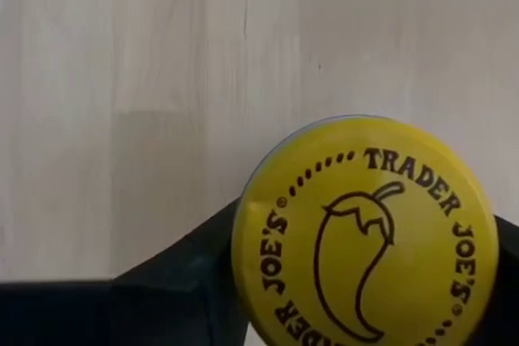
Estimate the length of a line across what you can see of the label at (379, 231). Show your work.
Actual size ≈ 4.6 cm
Opposite edges: (233, 231), (496, 231)
Apparent size = 496 - 233 = 263 px
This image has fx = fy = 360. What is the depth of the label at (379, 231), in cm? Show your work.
Distance = focal length * actual size / apparent size = 360 * 4.6 / 263 = 6.3 cm
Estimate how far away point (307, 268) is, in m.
0.060
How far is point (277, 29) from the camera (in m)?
0.173
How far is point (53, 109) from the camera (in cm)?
17.3
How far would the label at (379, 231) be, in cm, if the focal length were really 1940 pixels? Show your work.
Distance = focal length * actual size / apparent size = 1940 * 4.6 / 263 = 33.9 cm
